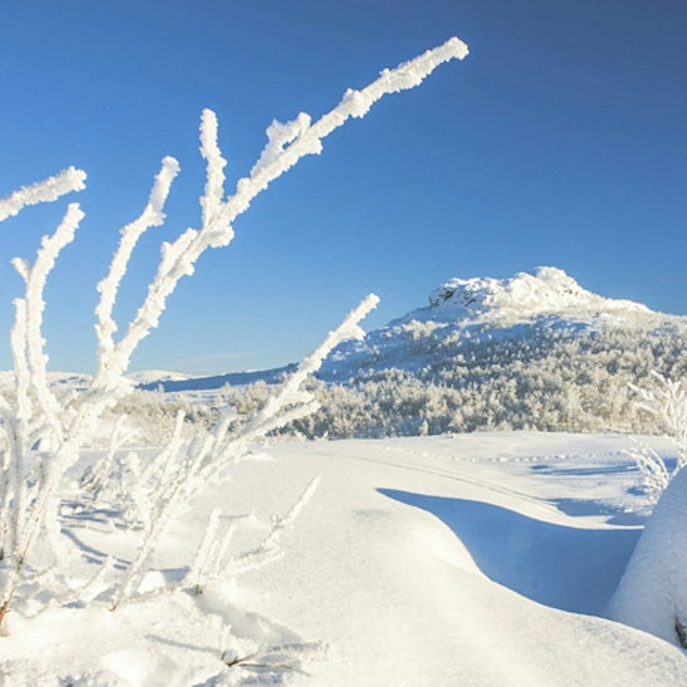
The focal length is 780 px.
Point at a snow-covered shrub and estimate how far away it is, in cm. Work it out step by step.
Position in the image: (116, 353)
Opposite edges: (0, 622), (451, 39)
Span in the image = sqrt((451 - 0)^2 + (622 - 39)^2) = 737 px
Physical span ≈ 101.2 cm
Distance from the camera = focal length * physical span / span in the image = 780 * 101.2 / 737 = 107.1 cm
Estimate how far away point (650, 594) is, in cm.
243.2
